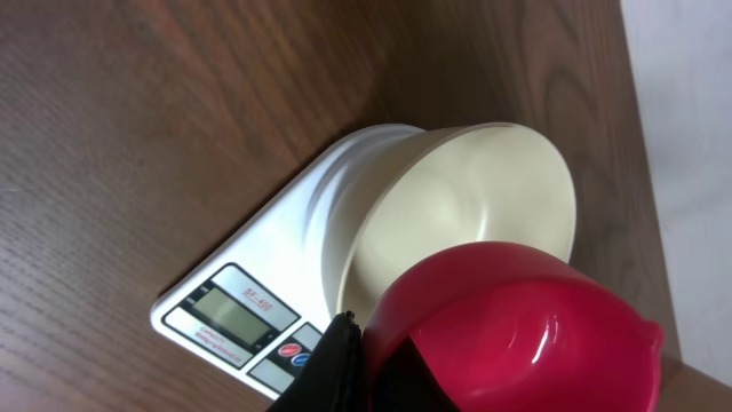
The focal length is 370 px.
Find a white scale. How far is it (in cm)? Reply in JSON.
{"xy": [245, 314], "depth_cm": 23.7}
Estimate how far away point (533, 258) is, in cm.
8.7
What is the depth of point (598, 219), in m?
0.445
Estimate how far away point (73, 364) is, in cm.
21.4
